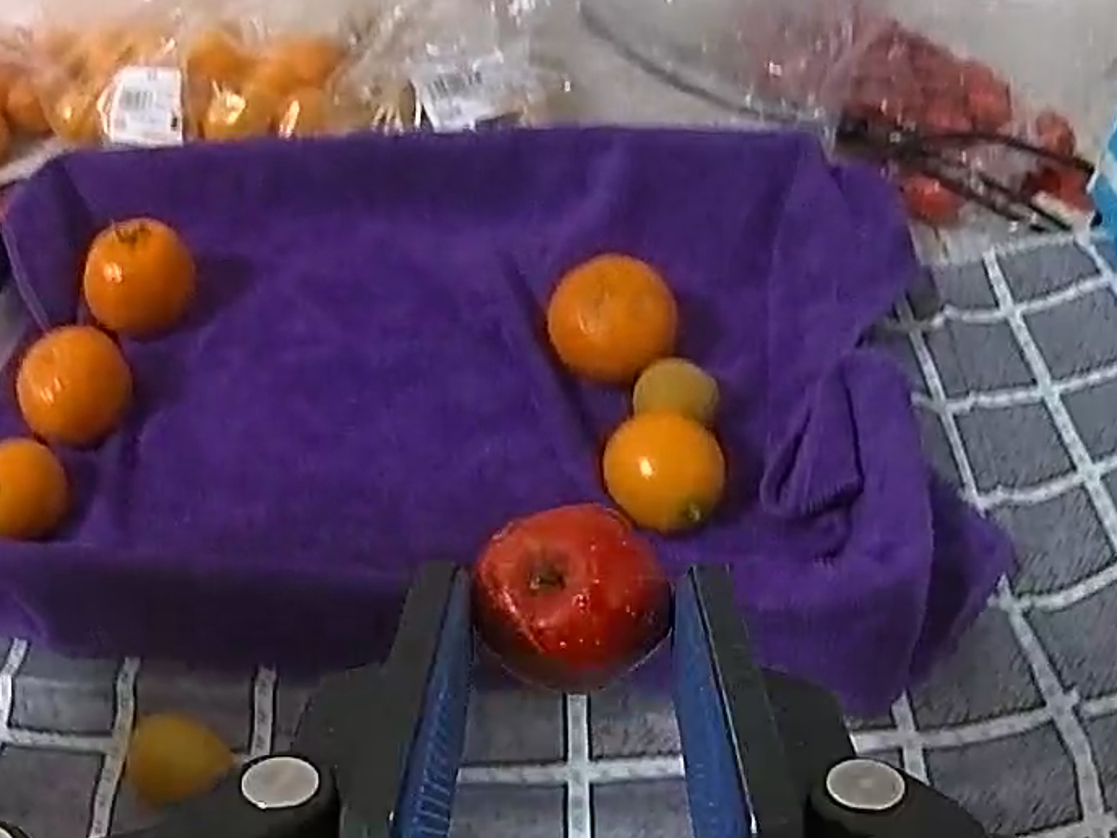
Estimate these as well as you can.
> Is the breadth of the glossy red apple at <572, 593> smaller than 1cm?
no
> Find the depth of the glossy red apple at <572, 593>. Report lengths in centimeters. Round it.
roughly 11cm
